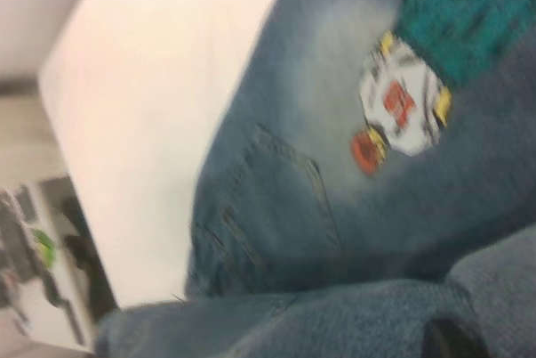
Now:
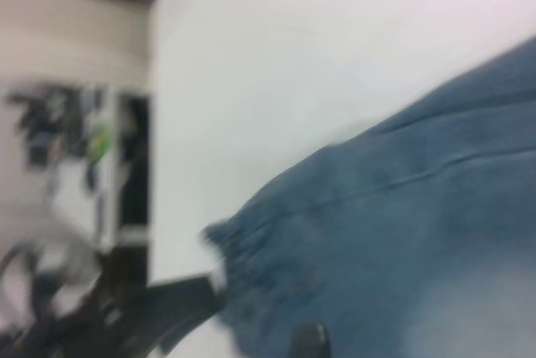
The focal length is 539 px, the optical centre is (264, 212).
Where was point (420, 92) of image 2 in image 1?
[249, 48]
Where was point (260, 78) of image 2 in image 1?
[136, 106]
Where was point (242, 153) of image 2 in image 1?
[150, 177]
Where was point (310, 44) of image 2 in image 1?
[160, 57]
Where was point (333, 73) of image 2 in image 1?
[186, 69]
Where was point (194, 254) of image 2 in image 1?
[151, 289]
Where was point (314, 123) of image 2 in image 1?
[190, 117]
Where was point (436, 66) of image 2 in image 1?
[250, 23]
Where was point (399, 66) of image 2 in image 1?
[227, 37]
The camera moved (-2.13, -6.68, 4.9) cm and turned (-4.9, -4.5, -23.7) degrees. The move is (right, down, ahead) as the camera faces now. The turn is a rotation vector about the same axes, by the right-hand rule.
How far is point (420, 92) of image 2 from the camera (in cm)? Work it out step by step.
Match in image 1: (249, 48)
Lens distortion: small
Without the rotation = (249, 48) rotated by (4.9, 4.5, 23.7) degrees = (370, 13)
Shift in y = 13 - 92 = -79 px
Pixels from centre = 13 - 212 = -199 px
Depth = (focal length × move down - pixels from centre × move ahead) / shift = (539 × (-6.68) - (-199) × 4.9) / (-79) = (-3600.52 - (-975.1)) / (-79) = -2625.42 / (-79) = 33.2 cm
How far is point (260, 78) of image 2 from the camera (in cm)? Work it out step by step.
Match in image 1: (136, 106)
Lens distortion: small
Without the rotation = (136, 106) rotated by (4.9, 4.5, 23.7) degrees = (239, 25)
Shift in y = 25 - 78 = -53 px
Pixels from centre = 25 - 212 = -187 px
Depth = (focal length × move down - pixels from centre × move ahead) / shift = (539 × (-6.68) - (-187) × 4.9) / (-53) = (-3600.52 - (-916.3)) / (-53) = -2684.22 / (-53) = 50.6 cm
